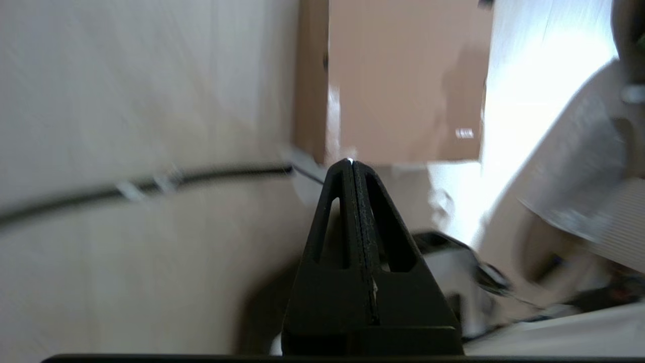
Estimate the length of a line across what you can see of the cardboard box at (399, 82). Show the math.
Real size: about 36.5 cm
Opposite edges: (296, 82), (485, 82)
Size in the image = 485 - 296 = 189 px
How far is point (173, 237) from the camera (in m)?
0.627
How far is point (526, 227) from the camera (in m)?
1.079
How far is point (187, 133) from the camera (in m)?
0.574
